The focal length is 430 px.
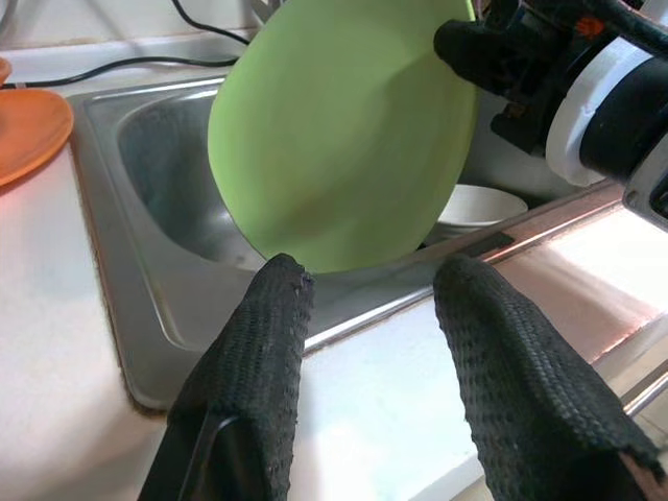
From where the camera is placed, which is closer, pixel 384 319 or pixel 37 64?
pixel 384 319

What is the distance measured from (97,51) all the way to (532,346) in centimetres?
57.2

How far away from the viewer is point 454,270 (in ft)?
0.297

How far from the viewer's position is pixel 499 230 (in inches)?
9.76

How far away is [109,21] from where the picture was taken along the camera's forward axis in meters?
0.474

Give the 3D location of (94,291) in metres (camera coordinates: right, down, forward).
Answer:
(-0.116, 0.017, 0.198)

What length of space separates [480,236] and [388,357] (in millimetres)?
105

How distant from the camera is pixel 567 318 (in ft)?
0.661

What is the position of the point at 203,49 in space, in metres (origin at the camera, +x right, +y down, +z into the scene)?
(-0.170, -0.262, 0.524)

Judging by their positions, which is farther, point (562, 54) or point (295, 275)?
point (562, 54)

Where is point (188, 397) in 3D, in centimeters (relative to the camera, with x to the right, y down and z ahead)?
(-2.2, 2.1, 6.2)

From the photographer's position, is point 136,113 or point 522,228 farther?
point 136,113

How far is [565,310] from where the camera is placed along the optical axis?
205 mm

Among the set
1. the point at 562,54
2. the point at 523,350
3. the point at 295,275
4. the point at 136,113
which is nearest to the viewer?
the point at 523,350

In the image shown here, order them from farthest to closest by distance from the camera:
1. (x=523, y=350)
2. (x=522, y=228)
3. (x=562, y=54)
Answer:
(x=522, y=228), (x=562, y=54), (x=523, y=350)

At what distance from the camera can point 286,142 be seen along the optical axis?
29.4 centimetres

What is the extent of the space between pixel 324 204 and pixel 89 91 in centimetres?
34.5

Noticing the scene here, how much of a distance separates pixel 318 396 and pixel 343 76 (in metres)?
0.190

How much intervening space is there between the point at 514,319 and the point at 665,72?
123 millimetres

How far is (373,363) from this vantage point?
17.2 cm

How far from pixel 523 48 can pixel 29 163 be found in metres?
0.320

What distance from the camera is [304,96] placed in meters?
0.280

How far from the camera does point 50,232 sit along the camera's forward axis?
24.5 centimetres
